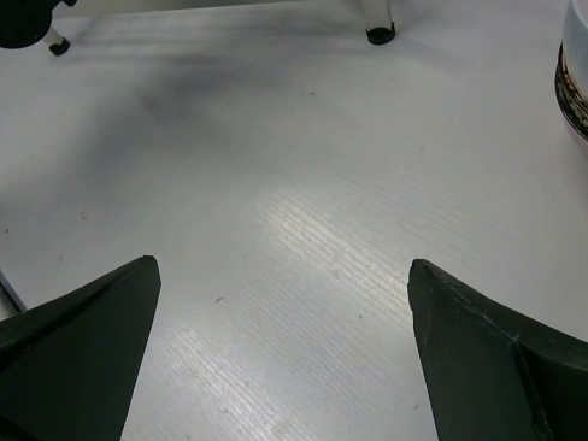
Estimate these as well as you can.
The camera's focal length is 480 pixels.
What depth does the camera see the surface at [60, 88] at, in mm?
about 512 millimeters
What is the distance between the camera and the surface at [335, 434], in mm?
about 270 millimeters
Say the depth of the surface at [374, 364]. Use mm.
about 279 millimeters
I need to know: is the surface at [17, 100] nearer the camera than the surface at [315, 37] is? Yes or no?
no
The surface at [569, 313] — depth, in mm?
about 256 millimeters
